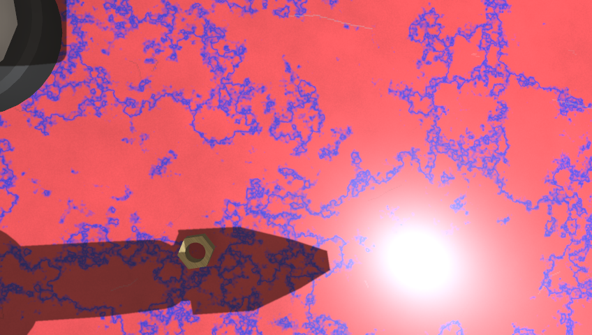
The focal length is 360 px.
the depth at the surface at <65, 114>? 0.194 metres.
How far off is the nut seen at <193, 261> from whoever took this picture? 0.192 metres.
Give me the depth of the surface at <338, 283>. 0.204 metres.
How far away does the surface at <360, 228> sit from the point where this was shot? 0.205 metres.
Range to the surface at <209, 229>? 0.199 metres.
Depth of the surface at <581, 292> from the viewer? 0.214 metres.
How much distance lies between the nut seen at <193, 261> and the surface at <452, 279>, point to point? 0.145 metres.
